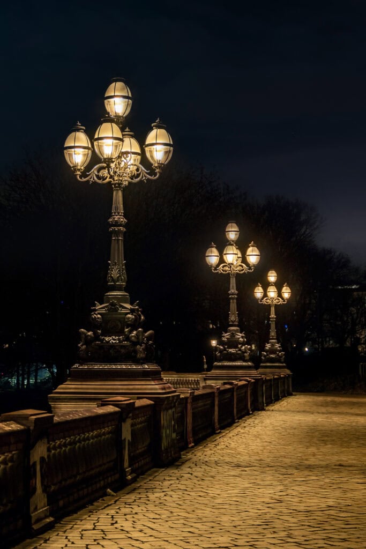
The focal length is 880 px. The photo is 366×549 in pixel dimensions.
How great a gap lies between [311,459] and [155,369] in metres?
3.02

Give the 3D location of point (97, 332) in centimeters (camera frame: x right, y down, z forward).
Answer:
(-142, 96, 1470)

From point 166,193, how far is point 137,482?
35.3m

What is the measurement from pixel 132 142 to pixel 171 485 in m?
6.76

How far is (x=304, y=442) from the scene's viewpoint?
17797 mm

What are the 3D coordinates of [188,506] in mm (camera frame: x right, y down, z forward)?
(59, 2564, 9750)

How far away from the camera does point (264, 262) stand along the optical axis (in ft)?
197

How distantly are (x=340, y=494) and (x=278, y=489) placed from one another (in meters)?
0.80

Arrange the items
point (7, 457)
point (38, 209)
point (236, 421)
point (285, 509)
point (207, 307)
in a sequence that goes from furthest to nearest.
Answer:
point (207, 307), point (38, 209), point (236, 421), point (285, 509), point (7, 457)

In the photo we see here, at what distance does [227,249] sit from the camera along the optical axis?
1210 inches

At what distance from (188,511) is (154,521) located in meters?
0.67

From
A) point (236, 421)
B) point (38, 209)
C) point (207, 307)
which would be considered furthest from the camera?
point (207, 307)

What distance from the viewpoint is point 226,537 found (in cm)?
800

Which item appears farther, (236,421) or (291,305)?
(291,305)

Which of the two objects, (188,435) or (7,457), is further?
(188,435)

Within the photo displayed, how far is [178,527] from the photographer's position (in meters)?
8.52

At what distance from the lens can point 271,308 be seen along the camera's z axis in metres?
46.7

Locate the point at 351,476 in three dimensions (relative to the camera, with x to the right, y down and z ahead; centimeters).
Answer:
(236, 283, 1232)

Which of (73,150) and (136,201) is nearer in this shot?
(73,150)

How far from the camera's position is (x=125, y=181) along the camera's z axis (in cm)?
1557

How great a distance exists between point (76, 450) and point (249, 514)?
2.00 metres

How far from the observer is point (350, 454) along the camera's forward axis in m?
15.5

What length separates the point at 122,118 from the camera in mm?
16078
